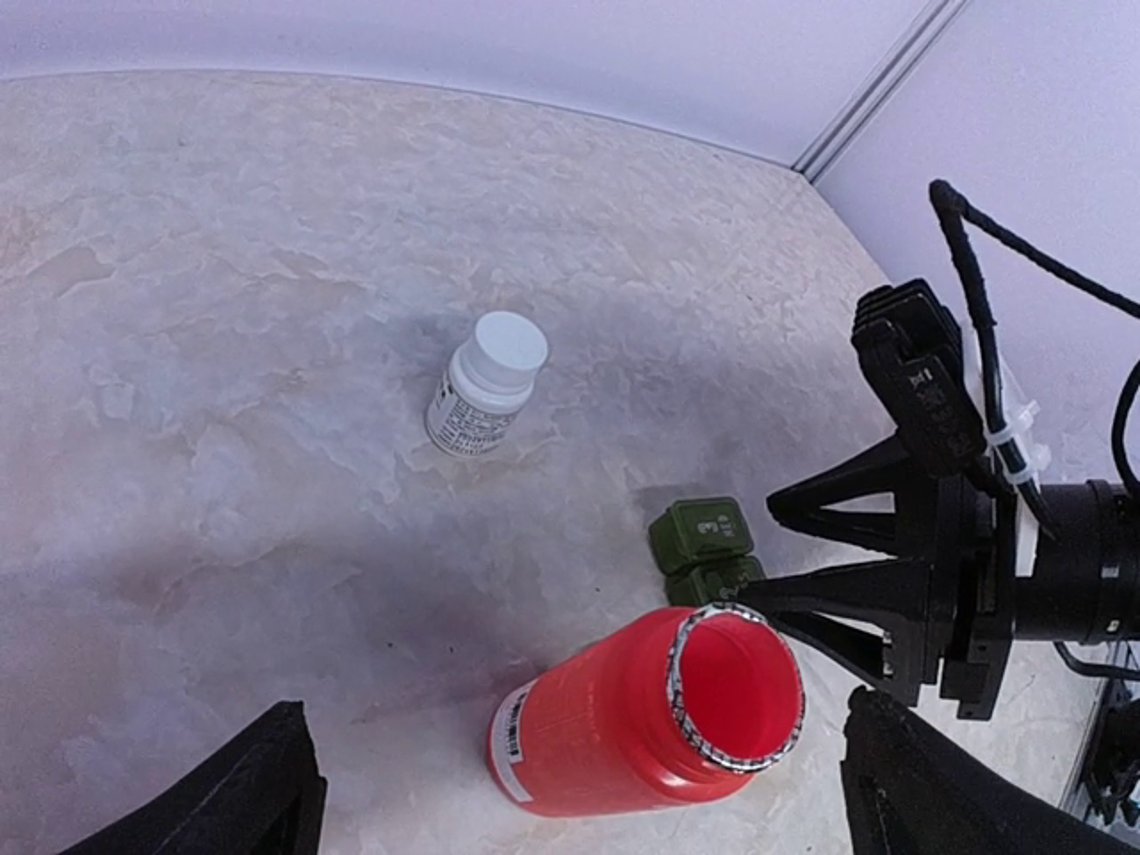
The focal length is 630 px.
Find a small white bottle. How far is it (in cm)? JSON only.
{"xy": [492, 369], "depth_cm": 22.1}
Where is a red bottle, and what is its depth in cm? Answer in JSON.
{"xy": [663, 716], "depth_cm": 12.5}
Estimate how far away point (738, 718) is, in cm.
13.6
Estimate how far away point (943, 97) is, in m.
0.635
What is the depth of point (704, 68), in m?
0.571
